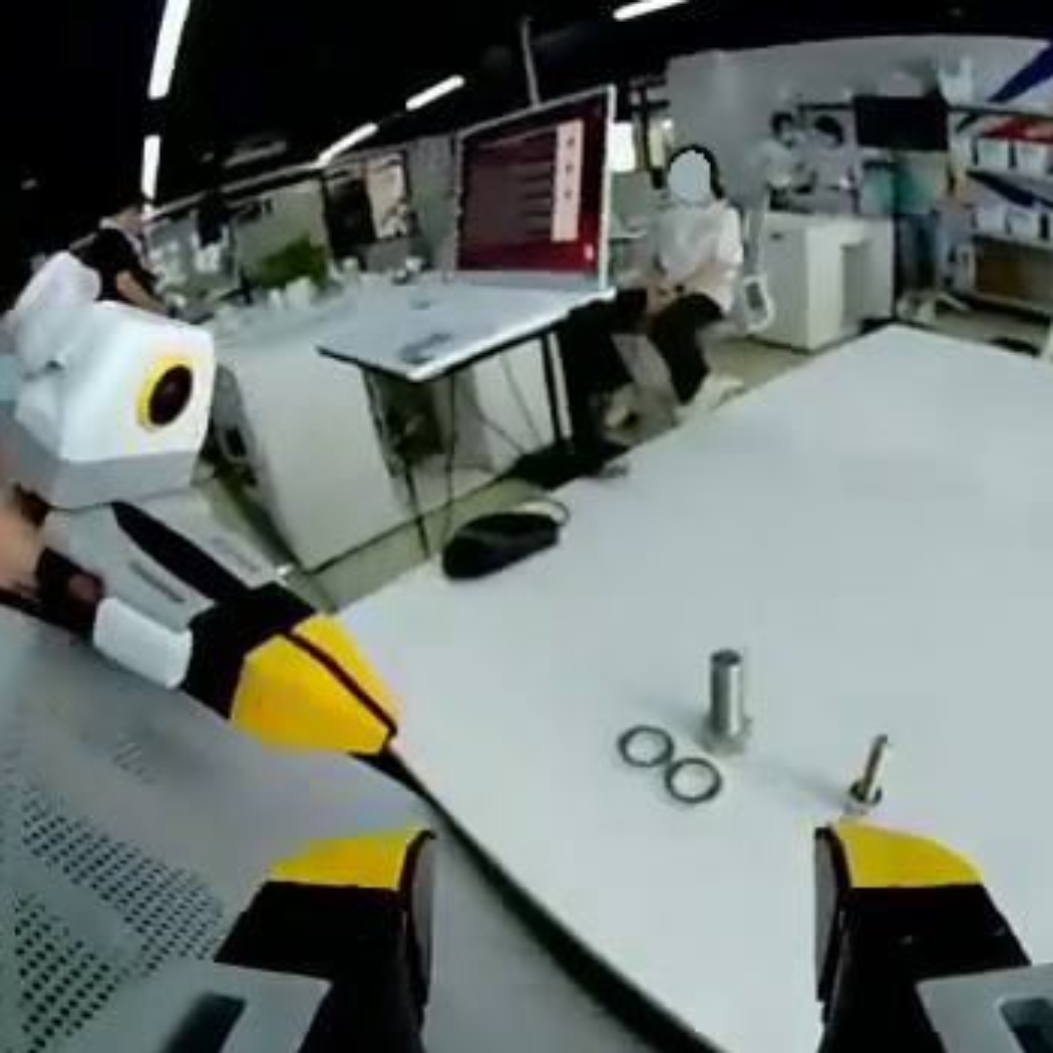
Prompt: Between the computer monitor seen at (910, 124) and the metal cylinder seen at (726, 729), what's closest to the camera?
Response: the metal cylinder

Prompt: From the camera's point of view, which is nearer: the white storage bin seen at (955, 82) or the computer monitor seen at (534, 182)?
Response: the computer monitor

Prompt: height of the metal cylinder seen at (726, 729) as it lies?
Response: 67 mm

